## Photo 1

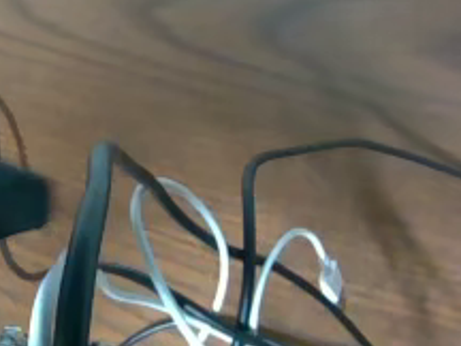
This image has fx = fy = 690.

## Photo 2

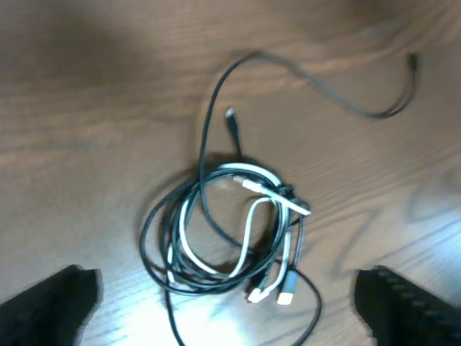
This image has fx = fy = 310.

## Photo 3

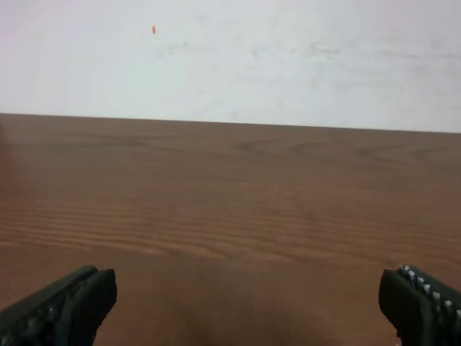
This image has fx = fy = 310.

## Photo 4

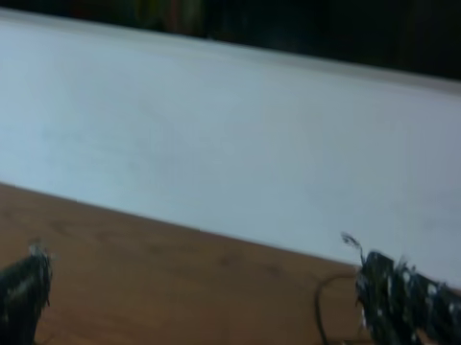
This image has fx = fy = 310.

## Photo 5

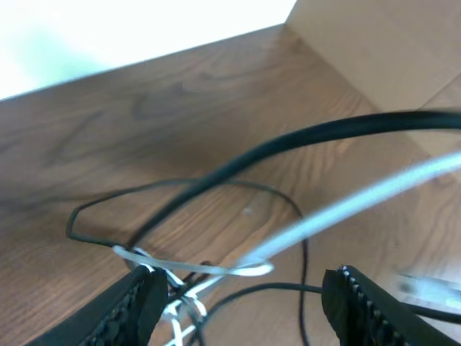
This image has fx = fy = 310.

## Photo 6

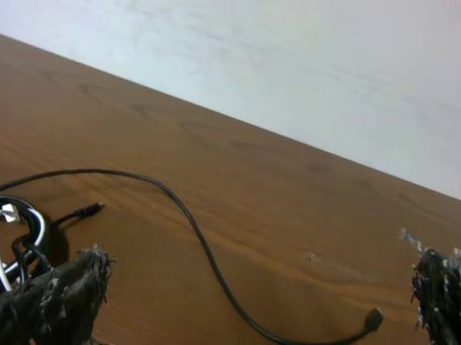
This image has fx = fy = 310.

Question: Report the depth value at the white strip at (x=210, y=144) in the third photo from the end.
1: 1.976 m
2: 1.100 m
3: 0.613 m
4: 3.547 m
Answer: 3

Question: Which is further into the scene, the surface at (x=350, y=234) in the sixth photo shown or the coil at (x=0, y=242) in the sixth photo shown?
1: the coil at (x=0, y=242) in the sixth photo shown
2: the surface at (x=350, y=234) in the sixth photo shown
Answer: 2

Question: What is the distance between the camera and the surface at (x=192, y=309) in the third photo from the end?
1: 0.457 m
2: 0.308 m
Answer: 1

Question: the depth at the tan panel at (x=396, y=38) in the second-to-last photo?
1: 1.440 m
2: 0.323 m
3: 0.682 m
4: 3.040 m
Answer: 3

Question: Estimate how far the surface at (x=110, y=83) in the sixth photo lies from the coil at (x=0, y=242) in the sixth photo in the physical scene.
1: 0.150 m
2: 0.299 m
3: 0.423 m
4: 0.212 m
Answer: 3

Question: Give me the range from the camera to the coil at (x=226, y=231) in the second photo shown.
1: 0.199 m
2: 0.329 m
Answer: 2

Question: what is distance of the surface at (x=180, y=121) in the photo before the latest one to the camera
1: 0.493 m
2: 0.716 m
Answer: 1

